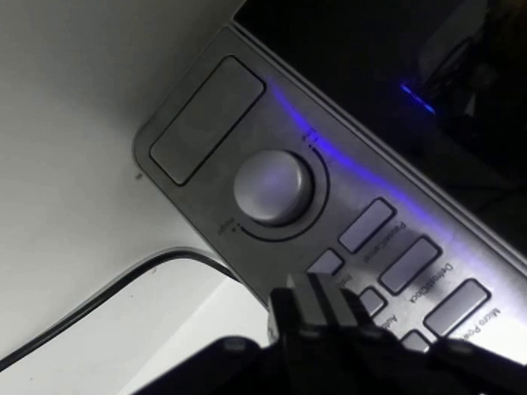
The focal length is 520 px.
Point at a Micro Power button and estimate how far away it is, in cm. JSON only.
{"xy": [456, 307], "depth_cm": 18.5}
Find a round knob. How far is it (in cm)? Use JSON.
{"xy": [272, 189], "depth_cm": 21.0}
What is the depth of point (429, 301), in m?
0.189
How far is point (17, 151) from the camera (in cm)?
22.7
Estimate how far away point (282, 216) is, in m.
0.210
